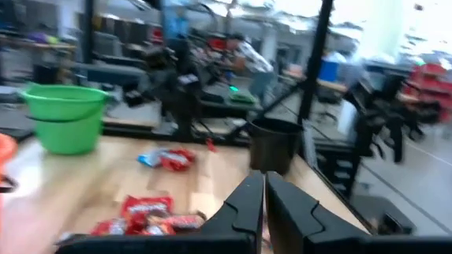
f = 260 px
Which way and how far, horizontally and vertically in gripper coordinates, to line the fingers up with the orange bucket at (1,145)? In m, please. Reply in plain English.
It's 0.287 metres to the left and 0.053 metres down.
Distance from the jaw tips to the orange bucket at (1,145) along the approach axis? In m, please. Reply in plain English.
0.173 metres forward.
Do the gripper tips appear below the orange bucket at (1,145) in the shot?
Yes.
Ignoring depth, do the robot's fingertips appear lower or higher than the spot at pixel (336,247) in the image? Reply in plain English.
In the image, the robot's fingertips appear higher than the spot at pixel (336,247).
